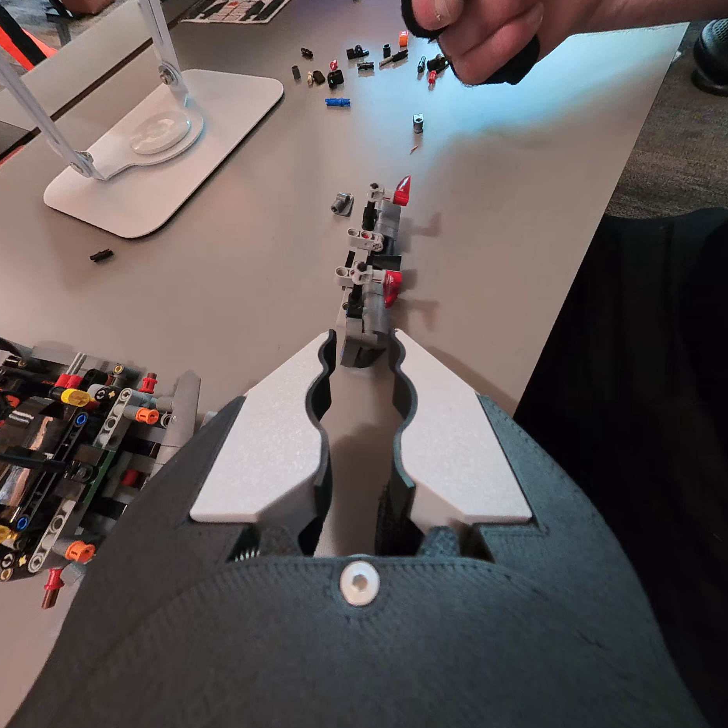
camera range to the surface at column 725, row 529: 17.1 cm
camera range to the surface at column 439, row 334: 18.4 cm
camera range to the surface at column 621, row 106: 23.5 cm
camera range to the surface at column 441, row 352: 18.0 cm
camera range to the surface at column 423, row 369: 10.6 cm
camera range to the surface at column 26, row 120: 38.7 cm
